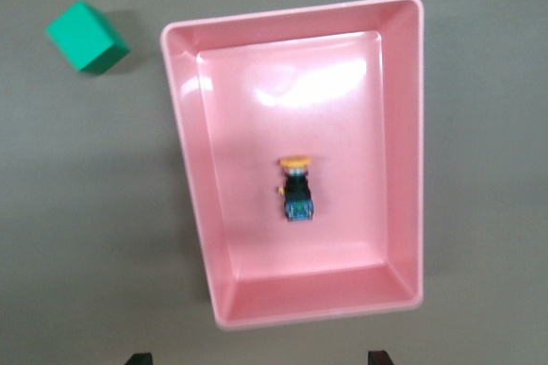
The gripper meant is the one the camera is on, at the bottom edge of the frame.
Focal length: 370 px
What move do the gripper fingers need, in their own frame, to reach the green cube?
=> Left 0.195 meters; up 0.232 meters; forward 0.238 meters
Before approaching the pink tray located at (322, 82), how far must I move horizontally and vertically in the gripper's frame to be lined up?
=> Right 0.058 meters; up 0.197 meters
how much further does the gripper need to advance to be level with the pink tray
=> 0.295 meters
